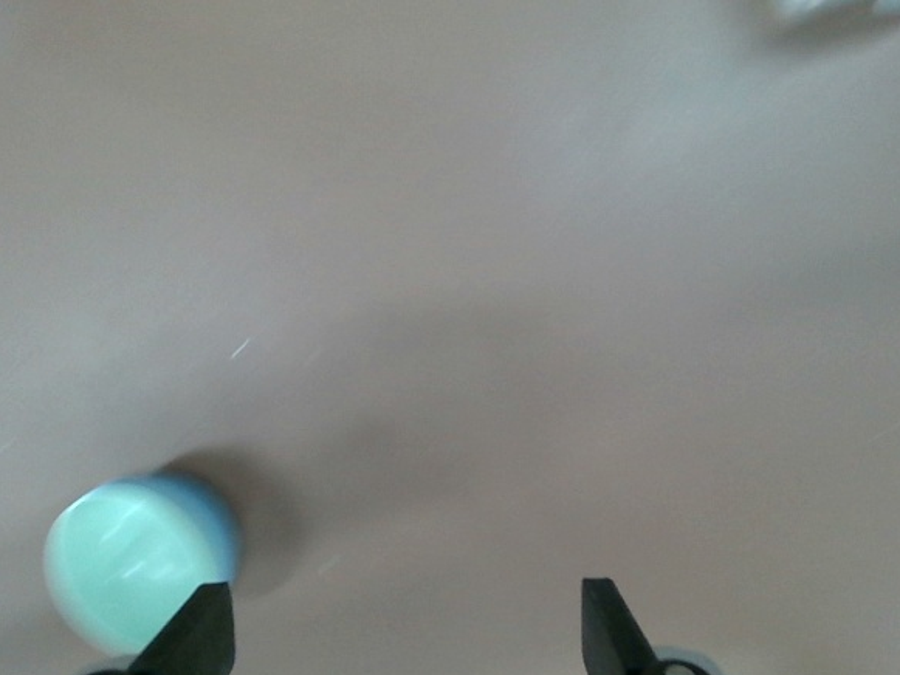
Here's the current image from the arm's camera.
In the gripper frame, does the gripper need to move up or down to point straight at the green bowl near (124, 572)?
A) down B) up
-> A
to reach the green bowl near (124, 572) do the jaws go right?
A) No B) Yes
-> A
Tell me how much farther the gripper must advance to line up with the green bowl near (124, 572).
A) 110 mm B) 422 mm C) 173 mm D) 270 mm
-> D
